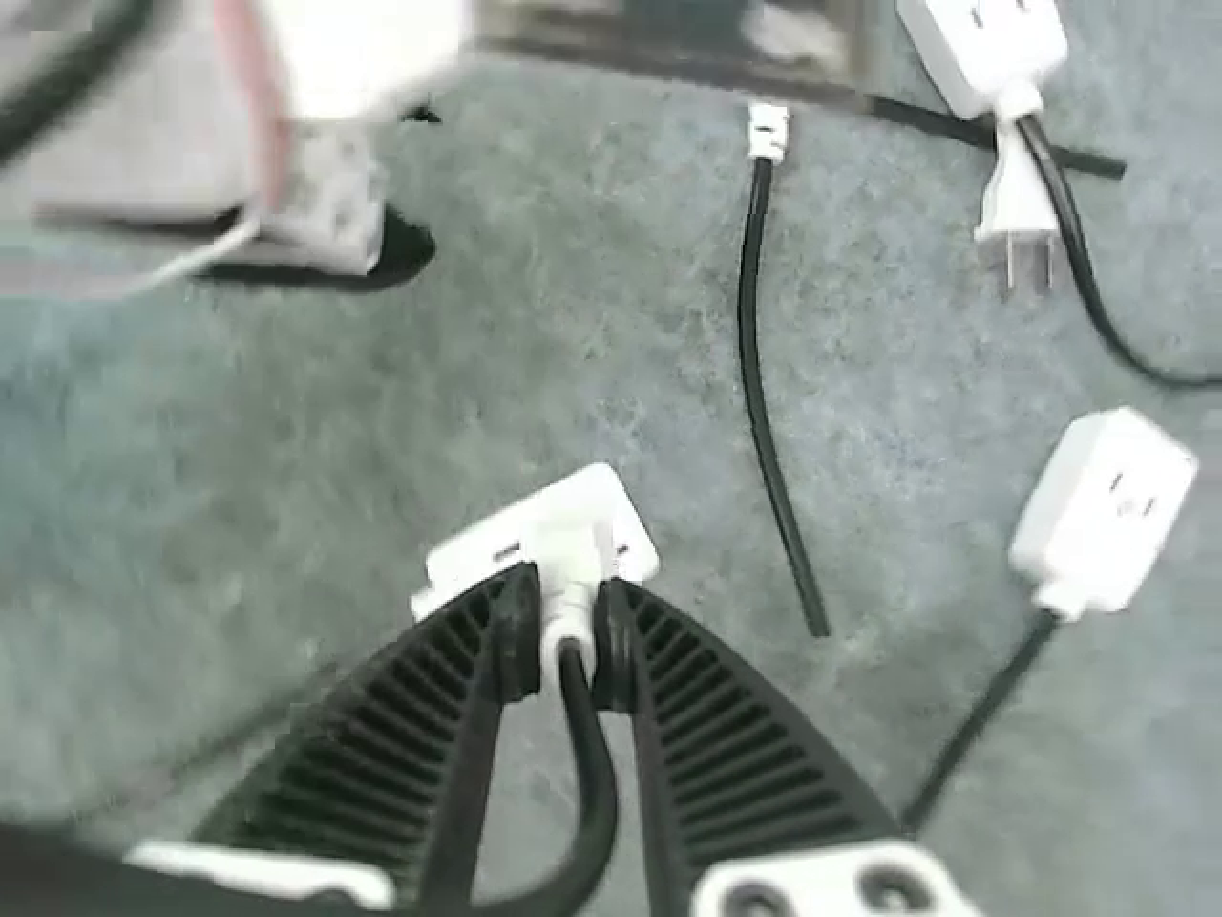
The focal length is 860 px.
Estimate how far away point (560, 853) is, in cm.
21.5
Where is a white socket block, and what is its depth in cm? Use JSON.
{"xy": [560, 501], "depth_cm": 20.2}
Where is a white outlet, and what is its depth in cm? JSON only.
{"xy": [980, 42], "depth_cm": 22.8}
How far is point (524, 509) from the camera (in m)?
0.200
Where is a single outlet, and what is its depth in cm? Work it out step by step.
Pixel: (1104, 503)
Endpoints: (1048, 609), (1150, 422)
Span in pixels = √((1150 - 1048)² + (609 - 422)²) = 213 px
Real span ≈ 5.8 cm
Depth = focal length · real span / span in pixels = 860 · 5.8 / 213 = 23.4 cm
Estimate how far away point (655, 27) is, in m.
0.076
